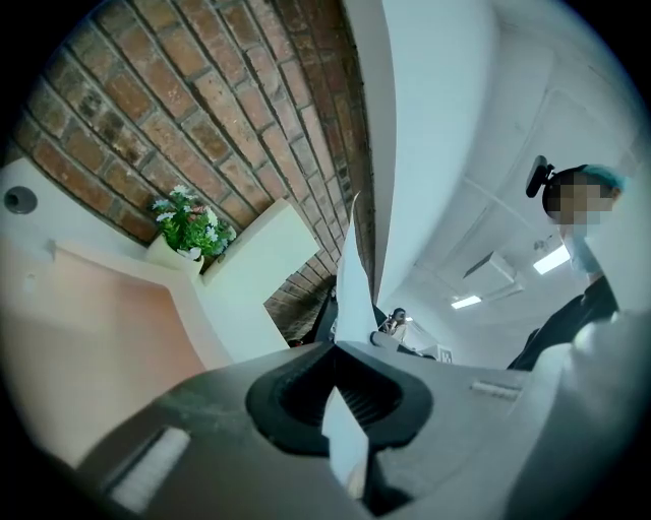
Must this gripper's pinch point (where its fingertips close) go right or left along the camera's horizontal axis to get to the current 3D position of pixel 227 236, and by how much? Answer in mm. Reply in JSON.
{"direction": "left", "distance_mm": 259}

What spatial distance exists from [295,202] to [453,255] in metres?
2.980

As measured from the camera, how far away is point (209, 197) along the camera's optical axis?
0.279m

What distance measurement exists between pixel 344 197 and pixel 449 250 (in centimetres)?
270.4

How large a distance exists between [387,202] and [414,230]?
0.652 meters

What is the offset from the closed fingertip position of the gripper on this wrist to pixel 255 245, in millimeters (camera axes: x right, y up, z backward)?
(-198, 99, -263)

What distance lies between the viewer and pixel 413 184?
1.917 ft

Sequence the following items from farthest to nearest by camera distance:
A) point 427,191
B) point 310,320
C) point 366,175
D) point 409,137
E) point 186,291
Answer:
1. point 310,320
2. point 427,191
3. point 366,175
4. point 409,137
5. point 186,291

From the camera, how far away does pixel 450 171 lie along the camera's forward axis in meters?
0.842

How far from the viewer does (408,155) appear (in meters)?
0.422

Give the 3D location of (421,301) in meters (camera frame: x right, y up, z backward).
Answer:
(2.601, -1.079, -3.891)

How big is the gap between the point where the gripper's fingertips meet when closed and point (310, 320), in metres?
1.231

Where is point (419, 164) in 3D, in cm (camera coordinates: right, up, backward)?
(36.3, 40.0, -50.3)

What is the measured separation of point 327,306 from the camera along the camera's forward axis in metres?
0.755

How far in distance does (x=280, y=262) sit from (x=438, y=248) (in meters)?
2.992

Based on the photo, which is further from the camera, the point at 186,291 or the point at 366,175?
the point at 366,175

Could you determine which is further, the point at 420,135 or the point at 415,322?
the point at 415,322

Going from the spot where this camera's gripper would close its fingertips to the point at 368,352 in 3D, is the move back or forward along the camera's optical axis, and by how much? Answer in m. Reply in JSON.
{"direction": "back", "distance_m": 0.025}

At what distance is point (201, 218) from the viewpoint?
0.740 feet

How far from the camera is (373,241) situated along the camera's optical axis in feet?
3.550

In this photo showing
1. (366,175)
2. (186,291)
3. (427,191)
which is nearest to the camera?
(186,291)

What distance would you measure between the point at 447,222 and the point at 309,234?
248.3cm

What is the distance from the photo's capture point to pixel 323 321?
778mm

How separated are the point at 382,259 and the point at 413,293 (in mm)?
3499

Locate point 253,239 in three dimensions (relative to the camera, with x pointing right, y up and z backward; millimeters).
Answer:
(-188, 60, -358)

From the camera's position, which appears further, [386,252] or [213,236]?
[386,252]

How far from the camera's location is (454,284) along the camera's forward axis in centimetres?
275.5
